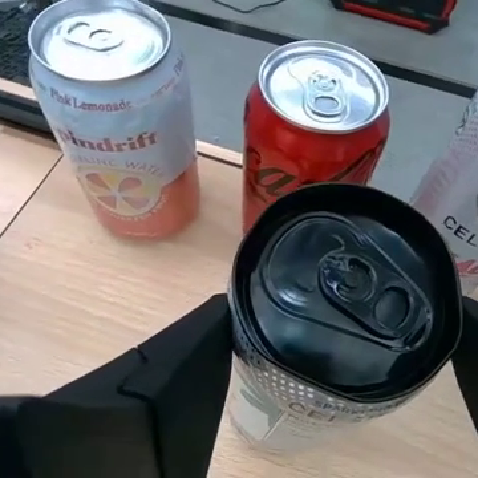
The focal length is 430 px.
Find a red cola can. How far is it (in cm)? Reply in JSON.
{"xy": [318, 120], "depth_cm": 16.8}
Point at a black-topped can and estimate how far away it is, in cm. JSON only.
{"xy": [344, 299], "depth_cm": 9.1}
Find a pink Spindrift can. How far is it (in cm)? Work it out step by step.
Pixel: (110, 120)
Endpoints: (50, 129), (192, 106)
Size in the image = sqrt((192 - 50)^2 + (129 - 106)^2) = 144 px
Actual size ≈ 6.2 cm
Distance from the camera = focal length * actual size / size in the image = 430 * 6.2 / 144 = 18.5 cm
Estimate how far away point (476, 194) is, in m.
0.162
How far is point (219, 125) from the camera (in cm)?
146.6
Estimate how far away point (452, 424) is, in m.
0.239
